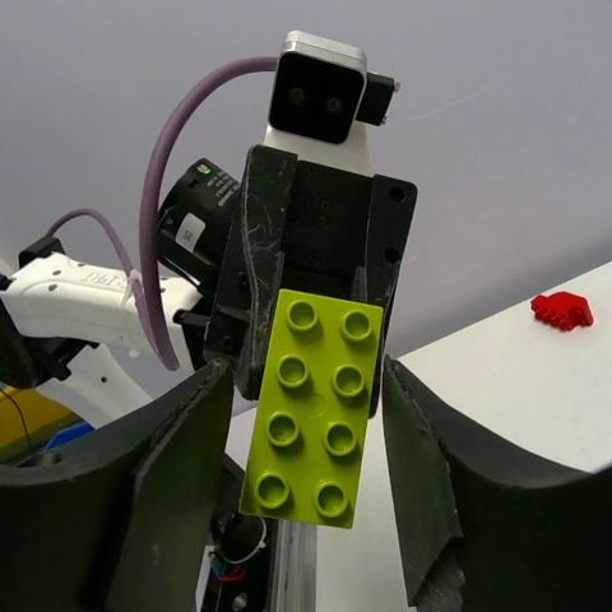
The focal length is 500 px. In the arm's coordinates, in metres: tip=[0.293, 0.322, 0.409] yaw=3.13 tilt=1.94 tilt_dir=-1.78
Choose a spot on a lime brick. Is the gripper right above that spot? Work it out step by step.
Lime brick: pixel (304, 468)
Going straight down, the gripper lands at: (307, 368)
Gap right in the image ~ -0.009 m
Gap up in the image ~ -0.021 m
Image right, in the arm's axes = (cos(yaw), sin(yaw)) = (cos(3.13), sin(3.13)) = (-1.000, 0.012)
Image up, in the arm's axes = (-sin(yaw), cos(yaw)) = (-0.012, -1.000)
Move = gap right * image right + gap up * image up = -0.009 * (-1.000, 0.012) + (-0.021) * (-0.012, -1.000) = (0.009, 0.021) m
Target = tip + move = (0.293, 0.322) + (0.009, 0.021) = (0.302, 0.343) m
Distance to move = sqrt(0.009**2 + 0.021**2) = 0.023 m
Lined up (within 0.02 m)? 0.023 >= 0.02, so no
